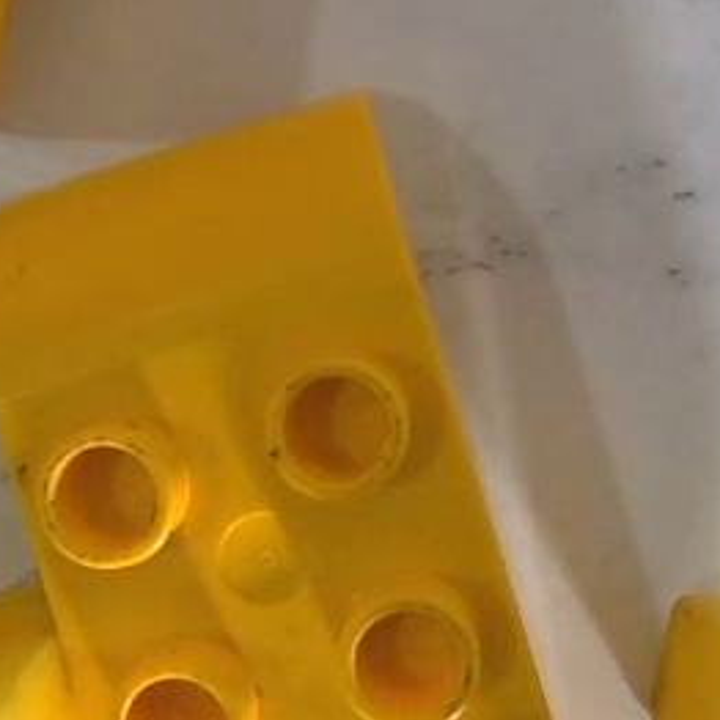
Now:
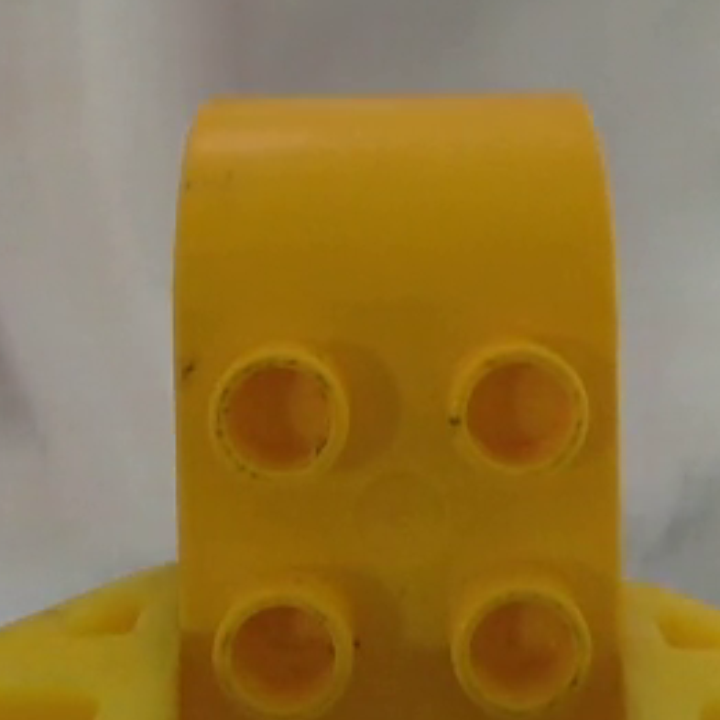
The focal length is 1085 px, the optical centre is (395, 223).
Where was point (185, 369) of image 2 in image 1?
moved
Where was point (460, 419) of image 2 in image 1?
moved
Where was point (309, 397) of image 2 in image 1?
moved
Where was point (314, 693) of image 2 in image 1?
moved
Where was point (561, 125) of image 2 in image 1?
moved
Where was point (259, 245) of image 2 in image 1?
moved
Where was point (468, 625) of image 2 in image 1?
moved
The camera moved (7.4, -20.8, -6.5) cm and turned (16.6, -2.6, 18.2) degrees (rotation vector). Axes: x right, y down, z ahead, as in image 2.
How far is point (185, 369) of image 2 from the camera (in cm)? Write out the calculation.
Match in image 1: it moved, so can't triangulate
Estimated depth ~ 7.8 cm
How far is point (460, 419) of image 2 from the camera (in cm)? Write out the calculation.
Match in image 1: it moved, so can't triangulate
Estimated depth ~ 7.6 cm
